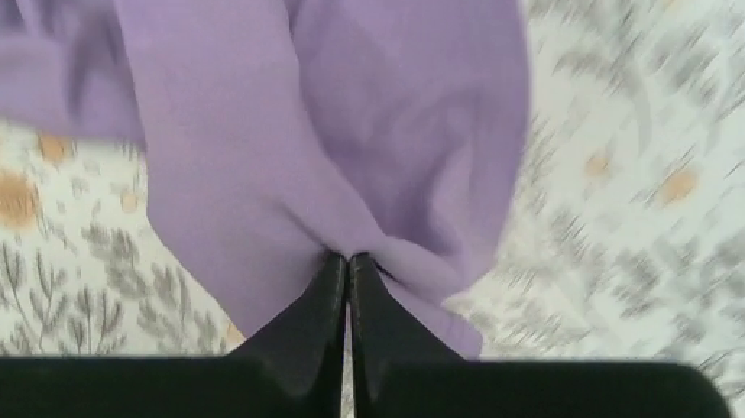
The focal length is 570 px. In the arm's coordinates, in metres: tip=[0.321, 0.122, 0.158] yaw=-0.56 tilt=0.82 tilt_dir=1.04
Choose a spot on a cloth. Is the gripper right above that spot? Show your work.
Cloth: pixel (281, 13)
Spot straight below the gripper: (362, 210)
Offset right in the picture ≈ -0.036 m
Offset up in the picture ≈ 0.091 m
Picture right, in the arm's axes = (cos(yaw), sin(yaw)) = (cos(-0.56), sin(-0.56)) = (0.847, -0.531)
Picture up, in the arm's axes = (-sin(yaw), cos(yaw)) = (0.531, 0.847)
Move = offset right × picture right + offset up × picture up = -0.036 × (0.847, -0.531) + 0.091 × (0.531, 0.847) = (0.018, 0.096) m
New position = tip + move = (0.321, 0.122) + (0.018, 0.096) = (0.339, 0.218) m
Distance to move = √(0.018² + 0.096²) = 0.098 m
Lined up (within 0.02 m)? 0.098 ≥ 0.02, so no
